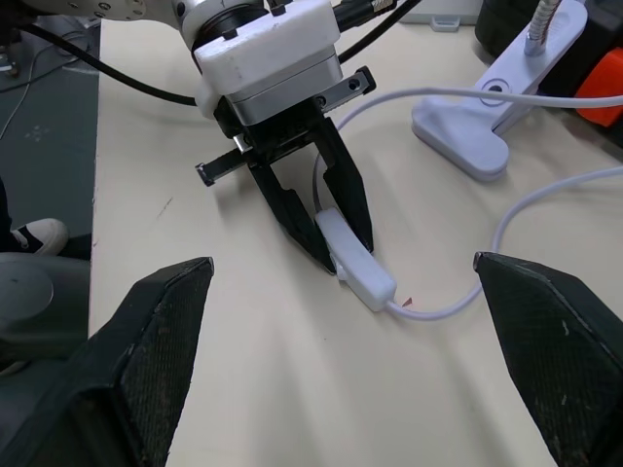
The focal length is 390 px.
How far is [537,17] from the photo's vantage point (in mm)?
210

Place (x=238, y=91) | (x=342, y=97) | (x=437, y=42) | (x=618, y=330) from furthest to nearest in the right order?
1. (x=437, y=42)
2. (x=342, y=97)
3. (x=238, y=91)
4. (x=618, y=330)

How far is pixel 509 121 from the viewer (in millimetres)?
262

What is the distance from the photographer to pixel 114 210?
236mm

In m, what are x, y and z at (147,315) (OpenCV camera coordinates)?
(-0.028, 0.014, 0.067)

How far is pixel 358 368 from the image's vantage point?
7.45 inches

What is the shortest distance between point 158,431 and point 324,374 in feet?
0.427

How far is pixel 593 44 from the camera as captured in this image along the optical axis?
9.22 inches

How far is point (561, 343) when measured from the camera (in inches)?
2.70

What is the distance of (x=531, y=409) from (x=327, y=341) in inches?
4.94

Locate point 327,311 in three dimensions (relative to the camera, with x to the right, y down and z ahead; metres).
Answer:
(0.011, 0.042, 0.204)

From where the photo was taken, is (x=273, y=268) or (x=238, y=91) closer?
(x=238, y=91)

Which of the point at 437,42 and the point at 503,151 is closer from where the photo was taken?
the point at 503,151

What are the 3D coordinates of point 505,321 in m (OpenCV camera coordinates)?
(0.046, 0.020, 0.088)

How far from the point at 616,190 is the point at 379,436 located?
0.722 ft

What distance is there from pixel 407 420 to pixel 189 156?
20.5cm

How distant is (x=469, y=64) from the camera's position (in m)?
0.313

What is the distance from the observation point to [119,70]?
0.301 metres

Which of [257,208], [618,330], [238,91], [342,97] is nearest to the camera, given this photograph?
[618,330]

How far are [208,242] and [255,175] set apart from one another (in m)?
0.051

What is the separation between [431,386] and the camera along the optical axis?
0.606 ft

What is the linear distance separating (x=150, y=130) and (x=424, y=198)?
0.194m

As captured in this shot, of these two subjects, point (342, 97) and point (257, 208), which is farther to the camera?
point (257, 208)
